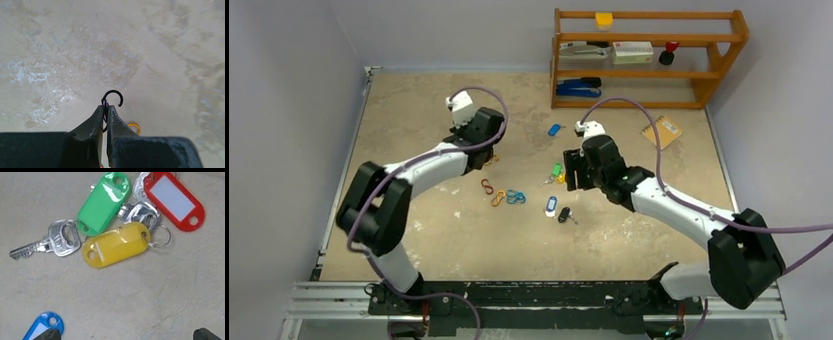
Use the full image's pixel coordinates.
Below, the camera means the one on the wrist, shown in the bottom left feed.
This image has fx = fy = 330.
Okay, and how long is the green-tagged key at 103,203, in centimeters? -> 5.0 centimeters or so.
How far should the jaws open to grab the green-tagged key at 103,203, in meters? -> I'd say 0.023 meters.
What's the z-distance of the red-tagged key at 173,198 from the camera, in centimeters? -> The red-tagged key at 173,198 sits about 21.9 centimeters away.
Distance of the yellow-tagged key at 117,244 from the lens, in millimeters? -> Close to 225 millimeters.
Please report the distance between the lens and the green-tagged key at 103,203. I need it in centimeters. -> Looks like 22.3 centimeters.
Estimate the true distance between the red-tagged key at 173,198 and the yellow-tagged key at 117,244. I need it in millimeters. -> Best guess: 49 millimeters.
